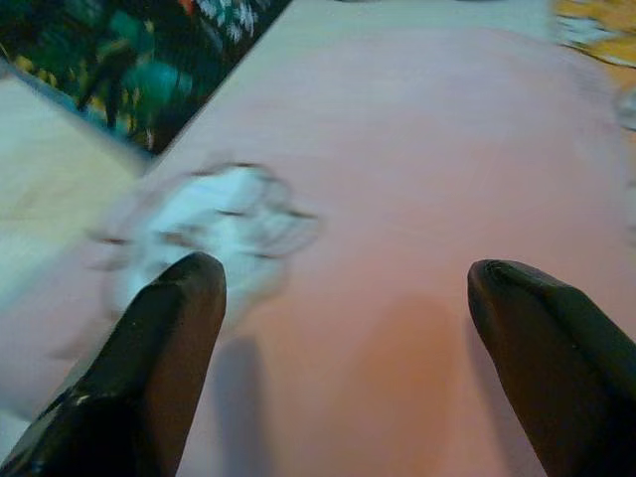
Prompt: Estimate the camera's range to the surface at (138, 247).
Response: 147 millimetres

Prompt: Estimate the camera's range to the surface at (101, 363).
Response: 61 millimetres

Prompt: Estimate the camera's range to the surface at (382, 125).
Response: 181 millimetres

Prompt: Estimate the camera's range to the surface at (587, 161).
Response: 168 millimetres

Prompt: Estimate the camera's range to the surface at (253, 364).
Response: 119 millimetres

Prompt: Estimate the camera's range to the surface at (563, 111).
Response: 188 millimetres

